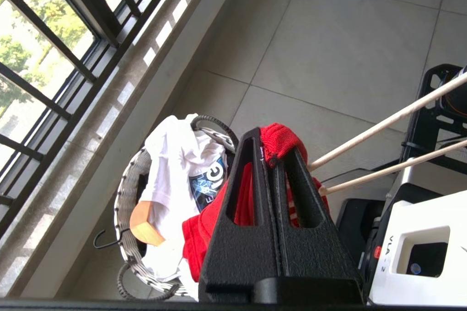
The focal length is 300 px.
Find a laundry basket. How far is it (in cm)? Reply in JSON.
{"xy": [139, 165], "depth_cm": 76.8}
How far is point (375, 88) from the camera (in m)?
1.136
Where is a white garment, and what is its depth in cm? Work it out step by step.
Position in the image: (188, 170)
Opposite edges: (175, 277), (189, 115)
Size in pixels = √((189 − 175)² + (277 − 115)²) = 163 px
True size ≈ 38.1 cm
Depth = focal length × true size / size in pixels = 300 × 38.1 / 163 = 70.1 cm
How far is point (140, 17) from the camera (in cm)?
94.3
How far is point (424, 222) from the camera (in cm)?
40.0
